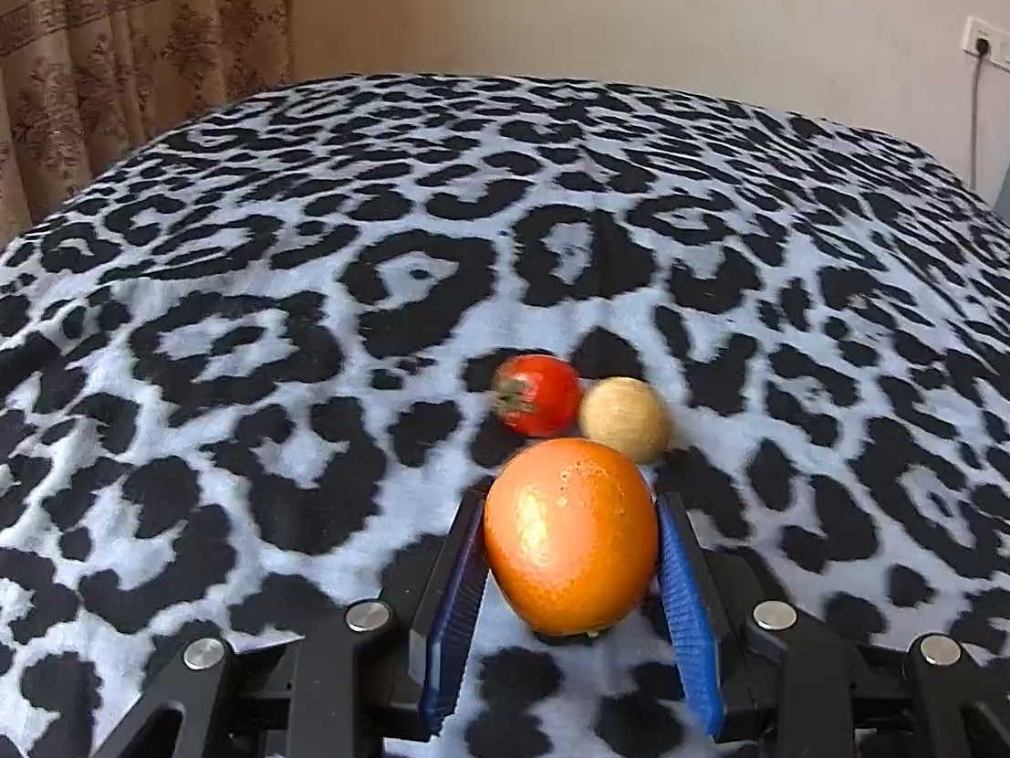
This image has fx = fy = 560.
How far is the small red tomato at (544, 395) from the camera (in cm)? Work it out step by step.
Real span: about 2.7 cm
Endpoints: (494, 395), (580, 395)
Span in the image = 580 - 494 = 86 px
Depth = focal length * real span / span in the image = 560 * 2.7 / 86 = 17.6 cm
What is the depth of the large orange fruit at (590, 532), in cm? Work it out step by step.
Real span: about 3.4 cm
Endpoints: (485, 548), (656, 523)
Span in the image = sqrt((656 - 485)^2 + (548 - 523)^2) = 173 px
Depth = focal length * real span / span in the image = 560 * 3.4 / 173 = 11.0 cm
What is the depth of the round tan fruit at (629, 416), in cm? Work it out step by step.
Real span: about 2.9 cm
Endpoints: (586, 394), (669, 437)
Span in the image = sqrt((669 - 586)^2 + (437 - 394)^2) = 93 px
Depth = focal length * real span / span in the image = 560 * 2.9 / 93 = 17.5 cm
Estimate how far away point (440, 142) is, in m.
0.339
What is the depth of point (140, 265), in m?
0.214
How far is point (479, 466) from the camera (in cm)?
17.0
